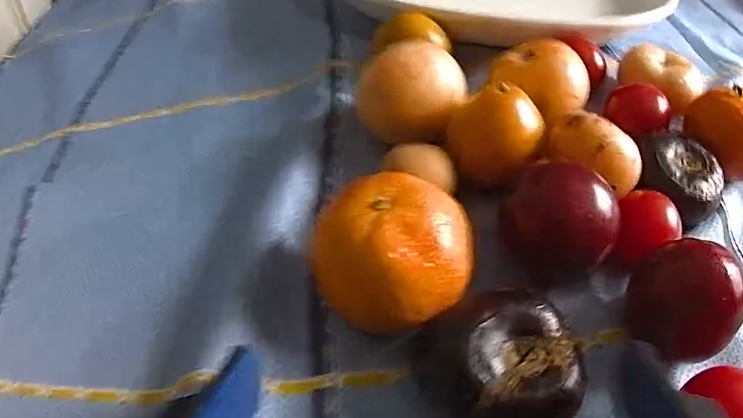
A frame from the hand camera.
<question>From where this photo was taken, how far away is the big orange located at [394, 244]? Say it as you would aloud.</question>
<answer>Twelve centimetres.</answer>
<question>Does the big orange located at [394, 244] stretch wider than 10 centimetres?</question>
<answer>No.</answer>
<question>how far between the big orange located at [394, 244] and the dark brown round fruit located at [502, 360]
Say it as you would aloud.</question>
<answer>Four centimetres.</answer>
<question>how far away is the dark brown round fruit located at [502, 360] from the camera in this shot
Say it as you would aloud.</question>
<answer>Twelve centimetres.</answer>
